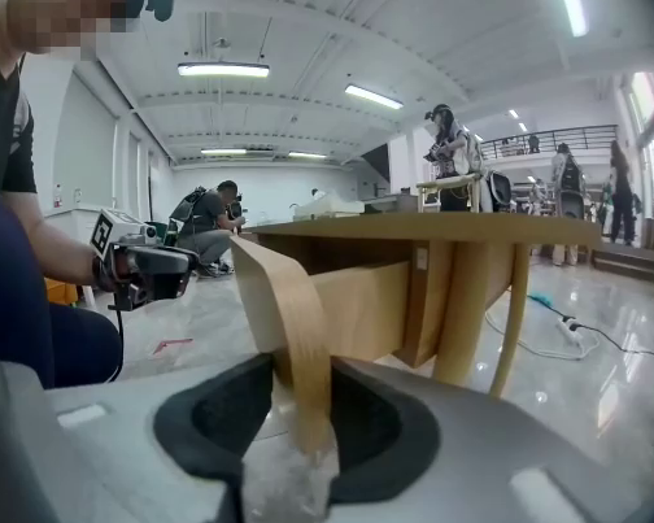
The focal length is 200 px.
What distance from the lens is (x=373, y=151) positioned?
566.5cm

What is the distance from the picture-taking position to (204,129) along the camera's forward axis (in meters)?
3.435

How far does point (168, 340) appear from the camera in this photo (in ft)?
2.157

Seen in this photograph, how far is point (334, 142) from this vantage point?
5172mm

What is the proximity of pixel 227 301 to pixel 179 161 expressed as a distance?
5.681 metres

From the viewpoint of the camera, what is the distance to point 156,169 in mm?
3326

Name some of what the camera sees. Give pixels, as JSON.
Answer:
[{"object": "wooden panel", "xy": [292, 318]}]

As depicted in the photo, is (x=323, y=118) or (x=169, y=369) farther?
(x=323, y=118)

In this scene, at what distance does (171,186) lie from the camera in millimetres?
4219

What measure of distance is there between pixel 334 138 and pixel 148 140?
4626 millimetres

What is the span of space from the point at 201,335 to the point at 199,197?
4.810ft

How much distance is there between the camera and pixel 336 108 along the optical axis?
138.39 inches

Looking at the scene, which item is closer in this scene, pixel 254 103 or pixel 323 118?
pixel 254 103

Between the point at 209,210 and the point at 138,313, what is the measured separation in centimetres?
114.5

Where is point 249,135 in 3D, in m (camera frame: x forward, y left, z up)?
(4.234, 1.899, 3.252)

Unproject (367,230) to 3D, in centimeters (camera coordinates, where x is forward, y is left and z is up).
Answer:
(13.7, -2.9, 2.2)

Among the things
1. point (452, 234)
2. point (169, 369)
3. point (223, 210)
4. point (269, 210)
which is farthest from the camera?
point (269, 210)

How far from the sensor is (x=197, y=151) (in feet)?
13.962
